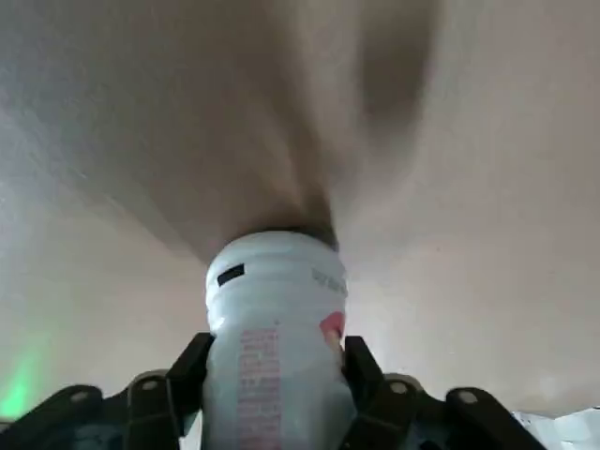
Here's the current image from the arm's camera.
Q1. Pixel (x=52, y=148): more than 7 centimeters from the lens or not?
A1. yes

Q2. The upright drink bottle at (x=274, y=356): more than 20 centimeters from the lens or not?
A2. no

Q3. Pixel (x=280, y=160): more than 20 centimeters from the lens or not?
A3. no

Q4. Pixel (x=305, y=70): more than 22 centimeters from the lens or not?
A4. no

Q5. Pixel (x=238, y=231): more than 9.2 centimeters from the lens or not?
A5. yes

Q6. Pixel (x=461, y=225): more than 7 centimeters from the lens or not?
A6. yes

